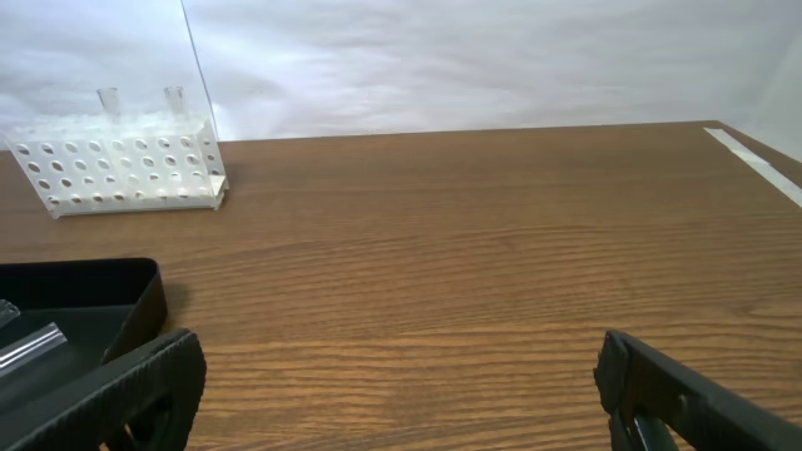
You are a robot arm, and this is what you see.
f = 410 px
> You're trying to reach the test tube located at x=45, y=338. Move left or right?
Easy: left.
> Report the distance the test tube located at x=45, y=338 lies ahead of the fingertips along the gripper's heading. Measure in centimeters.
14.6 cm ahead.
